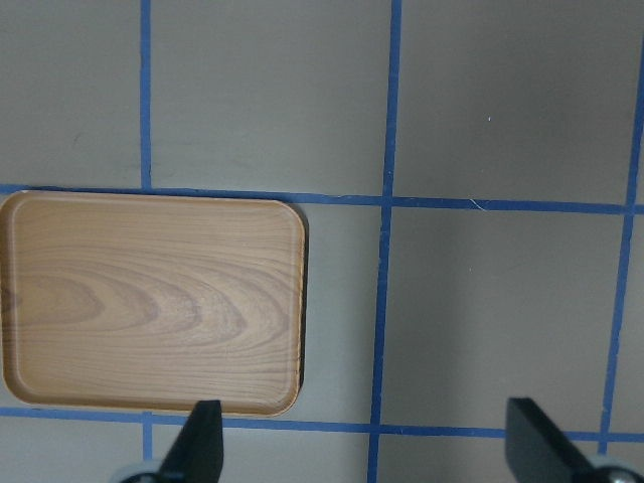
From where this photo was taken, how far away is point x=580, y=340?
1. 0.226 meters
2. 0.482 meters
2
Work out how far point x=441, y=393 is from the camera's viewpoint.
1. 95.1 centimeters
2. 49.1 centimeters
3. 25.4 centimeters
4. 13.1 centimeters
2
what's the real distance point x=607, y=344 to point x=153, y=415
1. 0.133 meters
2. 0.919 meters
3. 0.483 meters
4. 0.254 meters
3
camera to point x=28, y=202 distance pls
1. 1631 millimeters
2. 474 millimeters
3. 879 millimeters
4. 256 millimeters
2
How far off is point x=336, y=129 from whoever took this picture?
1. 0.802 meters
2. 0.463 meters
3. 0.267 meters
2
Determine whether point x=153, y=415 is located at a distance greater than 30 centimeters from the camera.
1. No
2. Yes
2
